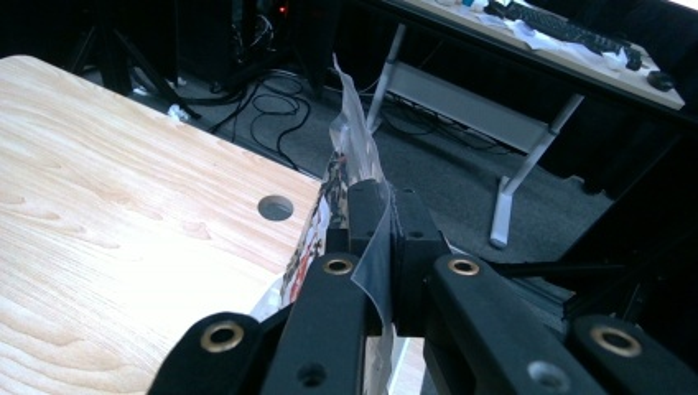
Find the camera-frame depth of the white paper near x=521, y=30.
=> about 992 mm
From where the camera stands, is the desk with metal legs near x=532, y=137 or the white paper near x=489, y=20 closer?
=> the white paper
